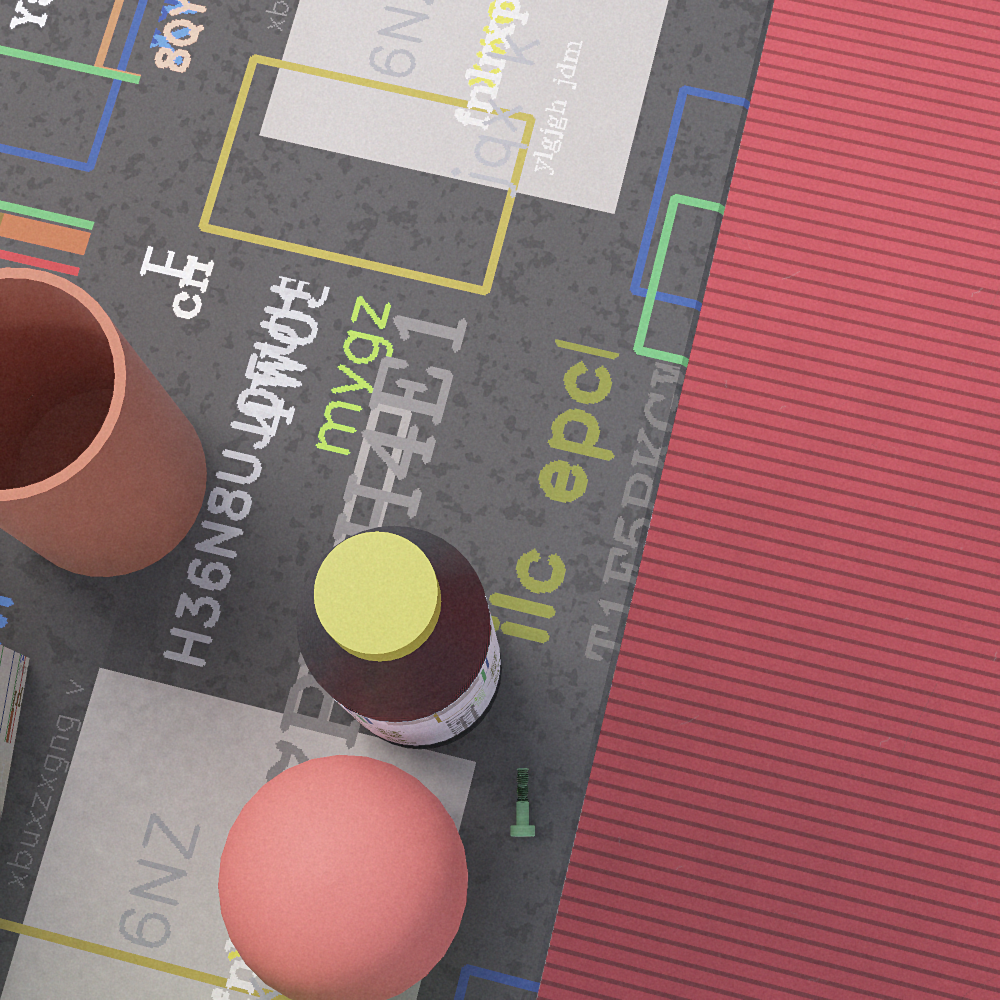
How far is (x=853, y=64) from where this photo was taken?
1603 mm

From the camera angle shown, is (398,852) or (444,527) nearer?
(398,852)

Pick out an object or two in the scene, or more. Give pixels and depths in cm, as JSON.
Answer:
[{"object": "ball", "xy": [342, 880], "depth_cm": 48.6}]

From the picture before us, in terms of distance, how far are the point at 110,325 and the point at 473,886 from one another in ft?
0.673

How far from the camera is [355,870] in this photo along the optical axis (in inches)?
19.17

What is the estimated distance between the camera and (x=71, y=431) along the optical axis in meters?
0.588

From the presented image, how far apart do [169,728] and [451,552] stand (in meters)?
0.144

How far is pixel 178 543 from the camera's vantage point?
1.910ft

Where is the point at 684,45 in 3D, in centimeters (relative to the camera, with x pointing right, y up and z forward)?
(6.3, 15.5, 61.5)

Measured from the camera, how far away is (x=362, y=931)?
0.486 metres

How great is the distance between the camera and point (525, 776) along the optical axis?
557 mm

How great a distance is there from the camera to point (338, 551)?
437 mm

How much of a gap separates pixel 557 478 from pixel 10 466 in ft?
0.580

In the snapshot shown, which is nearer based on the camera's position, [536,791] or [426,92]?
[536,791]

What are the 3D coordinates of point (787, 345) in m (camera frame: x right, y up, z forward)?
(0.248, 0.133, 1.547)

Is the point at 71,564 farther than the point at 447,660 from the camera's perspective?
Yes

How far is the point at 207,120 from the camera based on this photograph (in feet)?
2.018

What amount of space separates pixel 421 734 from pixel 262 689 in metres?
0.074
